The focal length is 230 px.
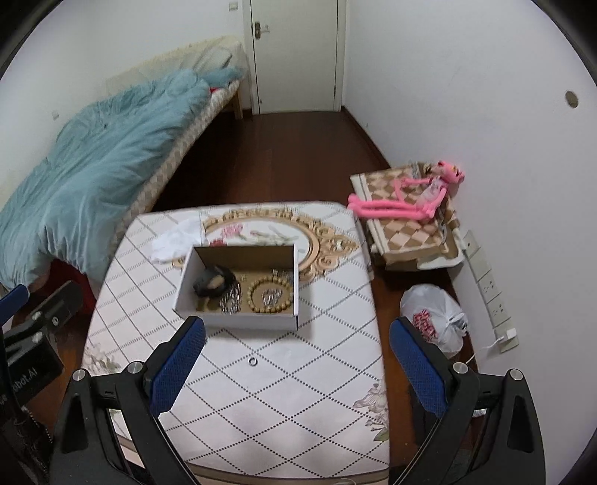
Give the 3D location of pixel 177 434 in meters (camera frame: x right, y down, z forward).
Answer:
(-0.178, 0.271, 0.229)

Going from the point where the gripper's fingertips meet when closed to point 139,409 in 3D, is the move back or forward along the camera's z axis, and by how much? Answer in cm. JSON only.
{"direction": "back", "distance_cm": 8.5}

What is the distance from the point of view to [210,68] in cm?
142.6

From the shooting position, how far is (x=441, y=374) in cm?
6.1

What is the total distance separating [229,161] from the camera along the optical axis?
145.8 cm

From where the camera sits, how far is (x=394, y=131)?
3.684 ft

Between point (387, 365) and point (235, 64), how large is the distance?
2354mm

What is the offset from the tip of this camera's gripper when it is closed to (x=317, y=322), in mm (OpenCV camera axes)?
(32, 71, 219)

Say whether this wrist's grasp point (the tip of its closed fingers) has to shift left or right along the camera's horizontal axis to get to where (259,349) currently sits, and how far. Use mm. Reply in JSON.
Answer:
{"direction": "left", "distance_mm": 57}

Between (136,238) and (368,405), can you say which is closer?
(368,405)

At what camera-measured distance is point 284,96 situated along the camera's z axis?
1923 millimetres

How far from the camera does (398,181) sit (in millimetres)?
874

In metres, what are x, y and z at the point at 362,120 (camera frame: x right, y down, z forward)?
(0.543, -1.090, 1.604)

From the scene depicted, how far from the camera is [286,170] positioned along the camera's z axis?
1366mm

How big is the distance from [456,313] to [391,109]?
1.152 metres

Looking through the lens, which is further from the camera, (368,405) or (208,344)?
(208,344)

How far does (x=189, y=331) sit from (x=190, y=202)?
4.237 feet

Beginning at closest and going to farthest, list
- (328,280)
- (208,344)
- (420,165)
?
1. (208,344)
2. (328,280)
3. (420,165)

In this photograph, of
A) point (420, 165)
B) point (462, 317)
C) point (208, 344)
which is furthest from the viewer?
point (420, 165)

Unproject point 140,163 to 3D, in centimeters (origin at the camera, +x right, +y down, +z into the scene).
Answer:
(-47.1, -27.2, 53.7)

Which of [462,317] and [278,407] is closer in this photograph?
[278,407]

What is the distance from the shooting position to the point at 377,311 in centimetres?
80.1

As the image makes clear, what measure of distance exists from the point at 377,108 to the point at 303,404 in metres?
1.646

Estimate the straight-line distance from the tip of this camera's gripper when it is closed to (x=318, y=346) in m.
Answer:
0.223

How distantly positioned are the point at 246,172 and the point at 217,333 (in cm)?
122.3

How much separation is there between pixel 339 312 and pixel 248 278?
166mm

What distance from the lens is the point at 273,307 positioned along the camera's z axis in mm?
362
